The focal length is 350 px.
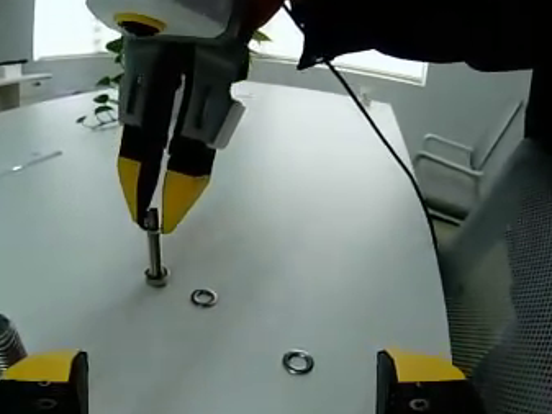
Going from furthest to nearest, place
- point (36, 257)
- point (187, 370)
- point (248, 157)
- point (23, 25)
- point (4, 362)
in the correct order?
1. point (23, 25)
2. point (248, 157)
3. point (36, 257)
4. point (187, 370)
5. point (4, 362)

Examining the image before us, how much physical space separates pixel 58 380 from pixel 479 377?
0.26 meters

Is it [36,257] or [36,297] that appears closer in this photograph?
[36,297]

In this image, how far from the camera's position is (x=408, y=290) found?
286 mm

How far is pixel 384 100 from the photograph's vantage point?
7.337ft

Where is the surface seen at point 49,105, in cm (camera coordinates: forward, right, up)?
(94.9, -74.6, 34.8)

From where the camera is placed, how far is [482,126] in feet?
6.67

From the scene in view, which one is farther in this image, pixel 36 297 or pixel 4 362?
pixel 36 297

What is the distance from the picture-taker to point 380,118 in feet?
4.06

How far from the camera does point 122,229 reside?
314 mm

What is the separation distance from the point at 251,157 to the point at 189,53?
0.37 meters

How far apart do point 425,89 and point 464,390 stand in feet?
7.88

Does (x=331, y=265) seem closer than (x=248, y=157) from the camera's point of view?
Yes

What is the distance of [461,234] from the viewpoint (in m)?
0.33

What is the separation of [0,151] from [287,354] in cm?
61.9

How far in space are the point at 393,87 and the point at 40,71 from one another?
380.6cm

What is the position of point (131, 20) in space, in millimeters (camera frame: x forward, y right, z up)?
(139, -66, 91)

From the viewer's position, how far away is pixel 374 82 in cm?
221.6

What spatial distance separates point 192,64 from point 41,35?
4.46m

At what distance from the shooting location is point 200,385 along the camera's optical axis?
0.17 m

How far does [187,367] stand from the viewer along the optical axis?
0.18 meters

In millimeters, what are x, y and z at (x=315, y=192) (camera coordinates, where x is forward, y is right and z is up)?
(468, 53, 20)

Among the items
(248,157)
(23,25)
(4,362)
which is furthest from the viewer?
(23,25)
